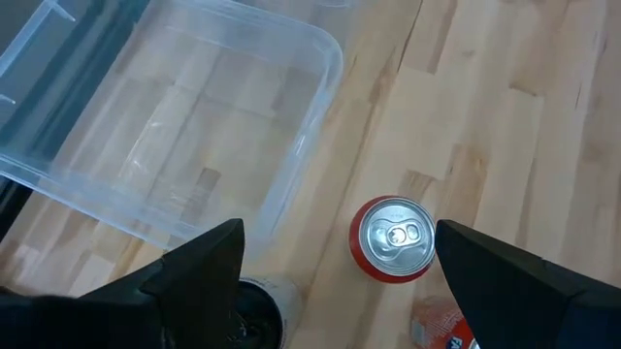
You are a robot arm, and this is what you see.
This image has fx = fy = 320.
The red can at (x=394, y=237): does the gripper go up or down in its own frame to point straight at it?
down
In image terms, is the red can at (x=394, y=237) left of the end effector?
Nope
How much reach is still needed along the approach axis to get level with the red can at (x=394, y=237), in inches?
3.8
